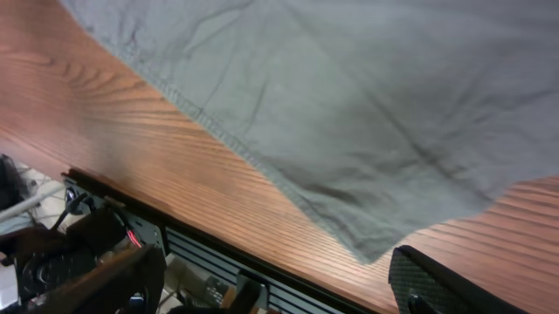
Q: How far forward along the approach axis does the wrinkled grey cloth @ (381, 99) sit relative to the gripper's fingertips (cm)? Format: JSON
A: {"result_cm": 14.0}
Q: Which direction, left or right, aligns the end effector with the wrinkled grey cloth @ (381, 99)? Format: JSON
A: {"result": "right"}
Q: Please report the up or down distance, in the wrist camera image, between the gripper's pointing line and the wrinkled grey cloth @ (381, 99). I need it in cm. Format: JSON Count up as positive.
A: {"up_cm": 2.1}
